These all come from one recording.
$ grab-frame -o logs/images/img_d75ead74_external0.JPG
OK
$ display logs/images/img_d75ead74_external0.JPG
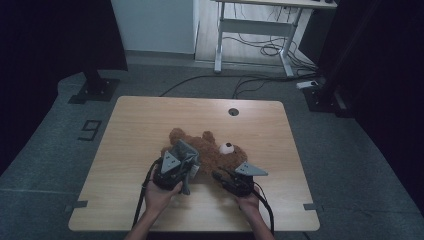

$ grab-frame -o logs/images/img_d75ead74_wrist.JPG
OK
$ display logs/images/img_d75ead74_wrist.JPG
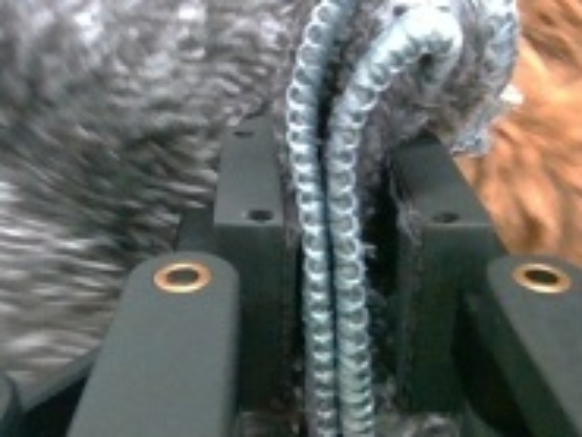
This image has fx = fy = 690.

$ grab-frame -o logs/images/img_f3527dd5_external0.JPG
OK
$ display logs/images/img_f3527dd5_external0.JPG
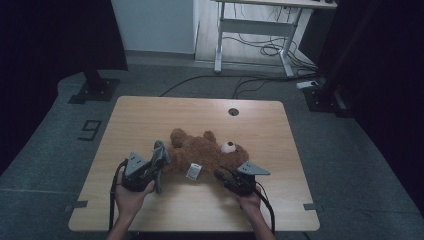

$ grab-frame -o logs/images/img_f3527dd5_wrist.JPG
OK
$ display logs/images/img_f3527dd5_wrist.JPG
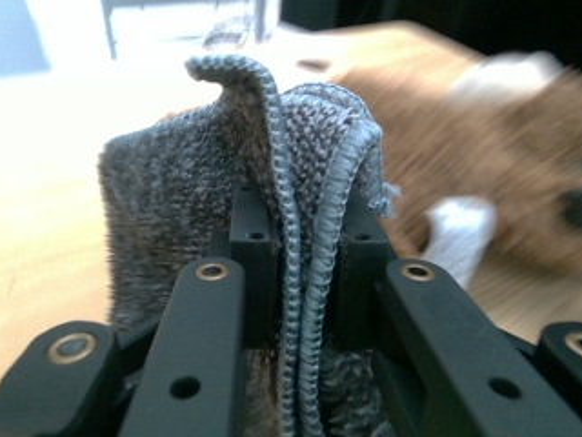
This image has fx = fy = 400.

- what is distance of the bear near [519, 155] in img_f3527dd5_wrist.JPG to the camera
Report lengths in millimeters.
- 236 millimeters
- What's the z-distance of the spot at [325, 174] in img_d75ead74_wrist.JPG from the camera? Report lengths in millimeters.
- 91 millimeters
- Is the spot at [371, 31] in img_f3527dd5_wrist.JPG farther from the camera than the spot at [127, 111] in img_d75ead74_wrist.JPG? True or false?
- true
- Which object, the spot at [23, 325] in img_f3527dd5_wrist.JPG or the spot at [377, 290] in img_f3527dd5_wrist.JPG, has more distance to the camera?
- the spot at [23, 325] in img_f3527dd5_wrist.JPG
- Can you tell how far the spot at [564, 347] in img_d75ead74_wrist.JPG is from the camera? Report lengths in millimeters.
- 66 millimeters
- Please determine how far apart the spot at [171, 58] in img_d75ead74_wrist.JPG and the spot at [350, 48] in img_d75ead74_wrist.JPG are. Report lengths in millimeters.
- 40 millimeters
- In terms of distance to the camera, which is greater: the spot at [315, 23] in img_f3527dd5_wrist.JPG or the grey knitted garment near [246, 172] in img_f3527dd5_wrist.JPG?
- the spot at [315, 23] in img_f3527dd5_wrist.JPG
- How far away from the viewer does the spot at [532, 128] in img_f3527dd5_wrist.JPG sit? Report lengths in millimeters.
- 241 millimeters
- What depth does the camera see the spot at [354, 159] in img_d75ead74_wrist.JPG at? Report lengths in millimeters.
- 89 millimeters
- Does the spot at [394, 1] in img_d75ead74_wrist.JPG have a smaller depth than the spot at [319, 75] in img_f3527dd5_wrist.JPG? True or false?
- true
